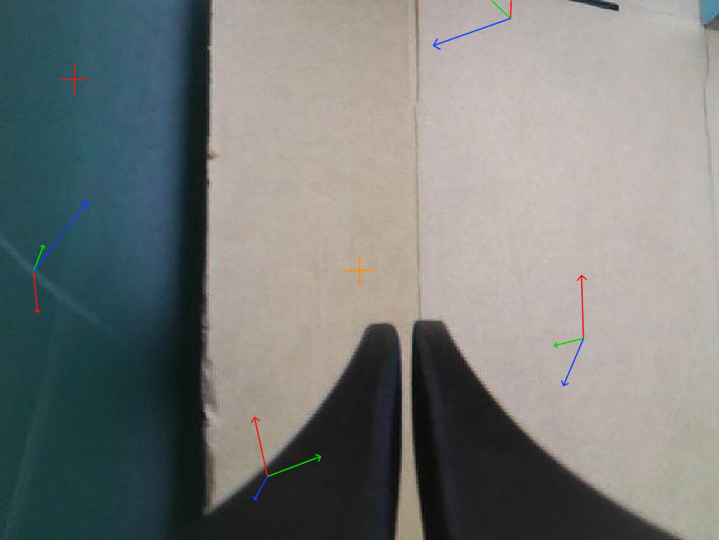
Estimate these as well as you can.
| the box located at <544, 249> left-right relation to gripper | Right |
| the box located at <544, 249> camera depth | 29.1cm |
